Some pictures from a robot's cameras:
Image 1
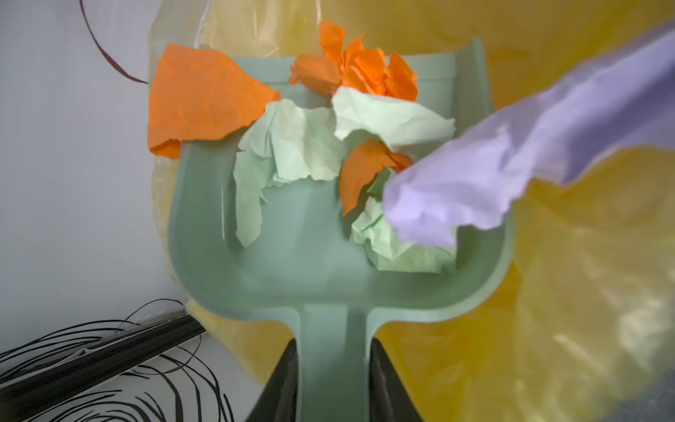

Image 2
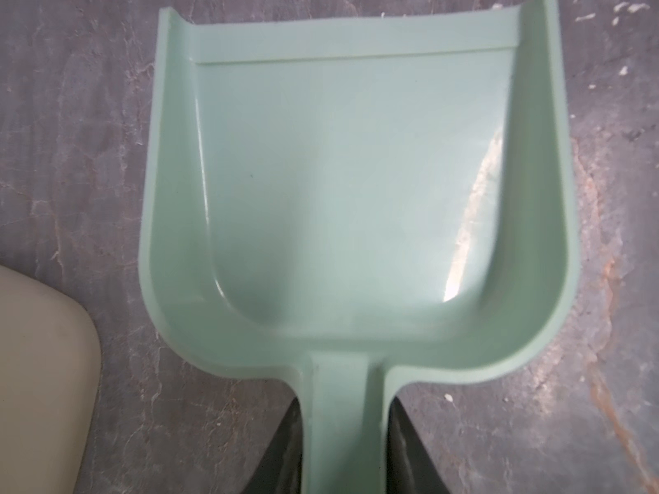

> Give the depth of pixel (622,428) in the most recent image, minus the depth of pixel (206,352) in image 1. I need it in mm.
-326 mm
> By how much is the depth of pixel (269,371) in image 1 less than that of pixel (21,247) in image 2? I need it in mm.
88 mm
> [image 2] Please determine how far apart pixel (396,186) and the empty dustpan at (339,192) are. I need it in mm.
23 mm
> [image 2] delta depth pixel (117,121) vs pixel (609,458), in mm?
88 mm
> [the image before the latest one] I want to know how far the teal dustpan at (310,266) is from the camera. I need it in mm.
125 mm
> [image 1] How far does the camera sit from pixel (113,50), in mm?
248 mm
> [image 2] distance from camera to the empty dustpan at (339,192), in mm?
116 mm
